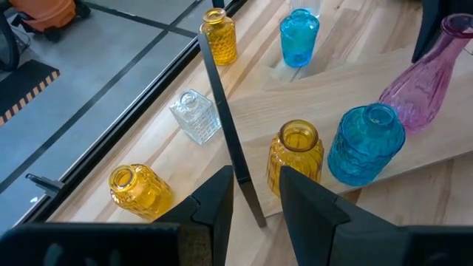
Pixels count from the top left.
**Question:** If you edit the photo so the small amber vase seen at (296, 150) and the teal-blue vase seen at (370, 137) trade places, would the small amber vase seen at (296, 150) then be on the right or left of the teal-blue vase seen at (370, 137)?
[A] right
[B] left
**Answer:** A

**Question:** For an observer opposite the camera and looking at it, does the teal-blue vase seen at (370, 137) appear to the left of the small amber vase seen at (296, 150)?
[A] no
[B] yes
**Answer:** B

